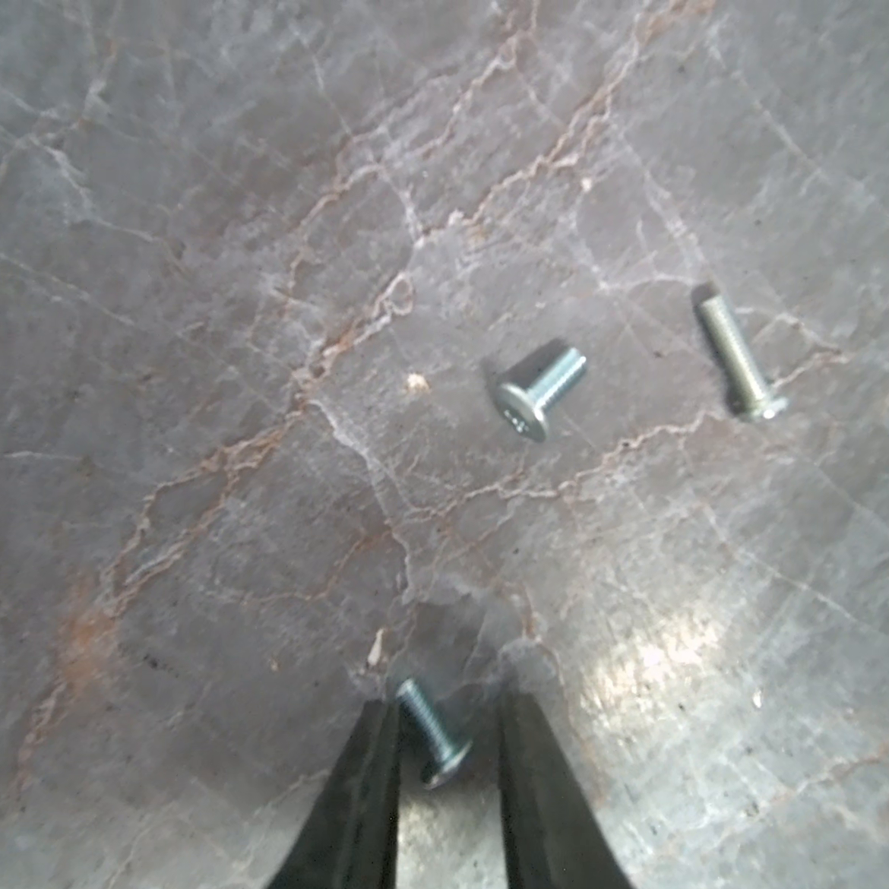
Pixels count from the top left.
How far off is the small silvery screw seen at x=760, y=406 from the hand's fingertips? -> Approx. 7.9 centimeters
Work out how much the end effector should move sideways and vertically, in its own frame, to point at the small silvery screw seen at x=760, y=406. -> Right: 5.6 centimeters; up: 5.3 centimeters
